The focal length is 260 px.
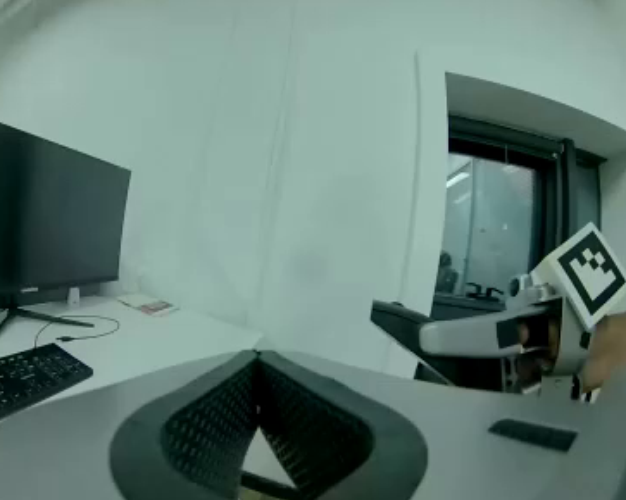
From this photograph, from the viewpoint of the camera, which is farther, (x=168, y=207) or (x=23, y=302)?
(x=168, y=207)

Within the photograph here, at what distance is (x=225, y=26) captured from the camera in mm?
913

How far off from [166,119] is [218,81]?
11.20 inches

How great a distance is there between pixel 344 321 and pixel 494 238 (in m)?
0.879

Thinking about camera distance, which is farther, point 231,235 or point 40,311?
point 231,235

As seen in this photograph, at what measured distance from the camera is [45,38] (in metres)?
1.031

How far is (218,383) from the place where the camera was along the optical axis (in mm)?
73

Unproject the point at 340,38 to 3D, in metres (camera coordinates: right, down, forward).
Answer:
(0.149, -0.836, 0.871)

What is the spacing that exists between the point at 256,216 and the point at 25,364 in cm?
76.5

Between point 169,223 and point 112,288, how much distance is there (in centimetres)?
33.7

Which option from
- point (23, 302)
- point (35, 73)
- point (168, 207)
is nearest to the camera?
point (23, 302)

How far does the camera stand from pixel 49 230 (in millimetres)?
405

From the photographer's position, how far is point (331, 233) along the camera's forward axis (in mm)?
868

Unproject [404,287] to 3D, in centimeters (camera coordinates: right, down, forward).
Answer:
(28.8, 11.7, 82.9)

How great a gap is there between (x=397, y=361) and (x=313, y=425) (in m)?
0.872

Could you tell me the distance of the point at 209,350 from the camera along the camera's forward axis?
64.6 centimetres

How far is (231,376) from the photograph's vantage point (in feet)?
0.266

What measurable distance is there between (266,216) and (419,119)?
63.0 cm

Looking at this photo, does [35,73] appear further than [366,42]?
Yes

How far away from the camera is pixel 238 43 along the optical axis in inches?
35.68

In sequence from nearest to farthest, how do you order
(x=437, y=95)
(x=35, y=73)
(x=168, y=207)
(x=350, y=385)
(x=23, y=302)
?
(x=350, y=385)
(x=23, y=302)
(x=437, y=95)
(x=168, y=207)
(x=35, y=73)

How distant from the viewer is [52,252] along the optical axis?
1.389 ft

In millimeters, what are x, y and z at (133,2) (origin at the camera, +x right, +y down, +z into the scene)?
(-1046, -1579, 960)
